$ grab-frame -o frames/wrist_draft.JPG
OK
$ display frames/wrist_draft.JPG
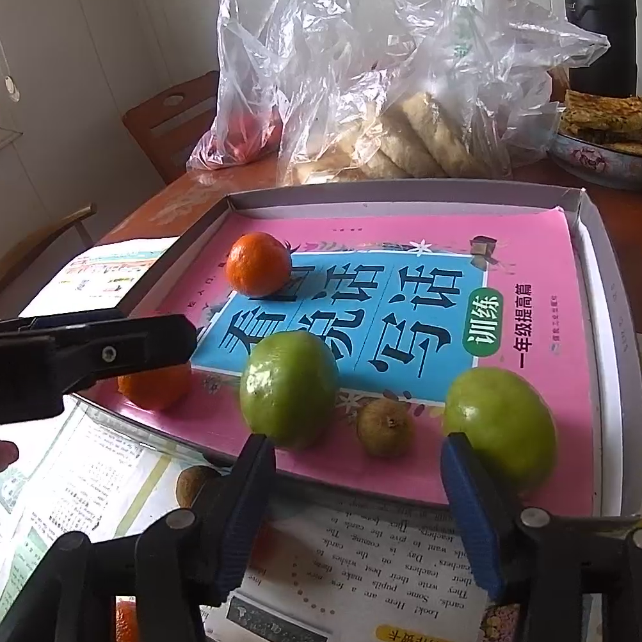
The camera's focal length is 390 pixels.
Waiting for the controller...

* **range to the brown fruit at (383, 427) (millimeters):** 150
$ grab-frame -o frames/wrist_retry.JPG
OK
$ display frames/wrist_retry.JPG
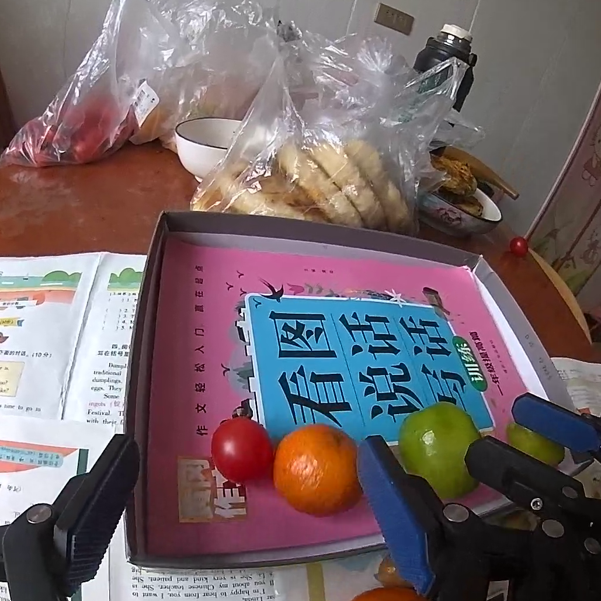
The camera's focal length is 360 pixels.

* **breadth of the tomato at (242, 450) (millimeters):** 27
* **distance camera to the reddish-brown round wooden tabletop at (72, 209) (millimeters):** 306
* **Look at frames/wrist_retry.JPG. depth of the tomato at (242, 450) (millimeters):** 147
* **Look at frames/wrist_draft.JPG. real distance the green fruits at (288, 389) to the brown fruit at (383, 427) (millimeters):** 40
